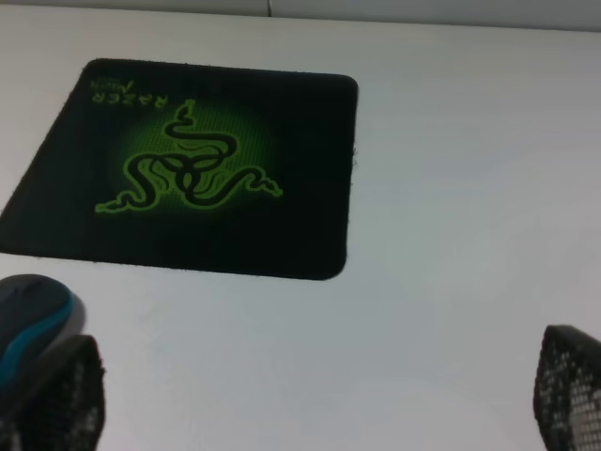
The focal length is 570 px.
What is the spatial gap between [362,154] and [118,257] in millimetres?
224

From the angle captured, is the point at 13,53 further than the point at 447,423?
Yes

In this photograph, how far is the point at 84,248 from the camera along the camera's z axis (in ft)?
1.462

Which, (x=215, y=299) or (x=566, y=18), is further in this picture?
(x=566, y=18)

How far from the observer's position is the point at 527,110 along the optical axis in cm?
54.6

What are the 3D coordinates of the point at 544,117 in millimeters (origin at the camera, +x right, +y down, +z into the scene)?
(225, -101, 539)

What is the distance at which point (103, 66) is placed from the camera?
585 millimetres

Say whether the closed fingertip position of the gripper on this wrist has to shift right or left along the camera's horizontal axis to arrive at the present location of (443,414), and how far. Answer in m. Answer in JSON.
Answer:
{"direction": "right", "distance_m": 0.087}

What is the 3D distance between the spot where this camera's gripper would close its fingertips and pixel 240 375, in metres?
0.275

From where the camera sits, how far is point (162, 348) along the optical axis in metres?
0.395

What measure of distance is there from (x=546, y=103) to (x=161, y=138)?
36.3cm

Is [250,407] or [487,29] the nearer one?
[250,407]

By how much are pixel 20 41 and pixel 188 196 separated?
0.297m

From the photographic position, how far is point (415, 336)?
400 millimetres

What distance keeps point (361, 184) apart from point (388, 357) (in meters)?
0.158

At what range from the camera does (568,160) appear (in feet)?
1.656

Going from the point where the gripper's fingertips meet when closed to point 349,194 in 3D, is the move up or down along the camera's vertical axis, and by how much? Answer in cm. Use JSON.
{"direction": "up", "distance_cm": 5.7}

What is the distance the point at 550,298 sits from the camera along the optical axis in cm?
41.9

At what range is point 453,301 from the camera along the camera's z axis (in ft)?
1.368

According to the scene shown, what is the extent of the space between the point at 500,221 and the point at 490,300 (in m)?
0.077

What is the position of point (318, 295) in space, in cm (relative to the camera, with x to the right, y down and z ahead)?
(1.2, 5.1, 42.0)

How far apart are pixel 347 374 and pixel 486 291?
4.85 inches

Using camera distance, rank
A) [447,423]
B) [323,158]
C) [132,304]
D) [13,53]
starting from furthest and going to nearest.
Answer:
[13,53] → [323,158] → [132,304] → [447,423]

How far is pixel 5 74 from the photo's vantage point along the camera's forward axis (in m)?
0.577

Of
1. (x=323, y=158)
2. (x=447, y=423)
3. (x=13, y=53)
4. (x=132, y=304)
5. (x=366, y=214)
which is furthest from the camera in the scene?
(x=13, y=53)

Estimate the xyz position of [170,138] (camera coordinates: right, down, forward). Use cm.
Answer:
(-12.0, -7.9, 52.0)

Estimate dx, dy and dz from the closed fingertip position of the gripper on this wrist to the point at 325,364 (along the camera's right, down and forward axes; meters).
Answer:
(0.013, 0.063, 0.267)
